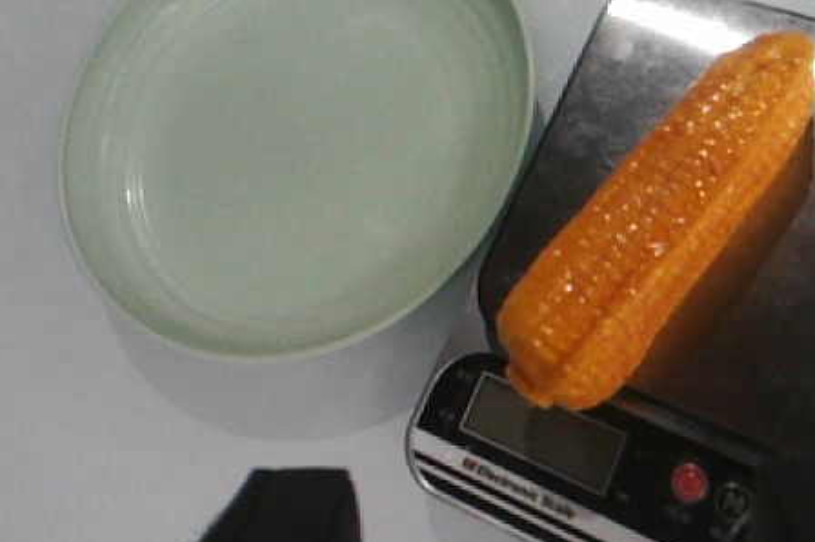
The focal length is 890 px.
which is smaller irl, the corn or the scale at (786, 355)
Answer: corn
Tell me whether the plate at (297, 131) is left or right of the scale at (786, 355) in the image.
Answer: left
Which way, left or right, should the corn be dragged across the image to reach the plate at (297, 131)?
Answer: left
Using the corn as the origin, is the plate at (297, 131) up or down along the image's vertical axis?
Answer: up
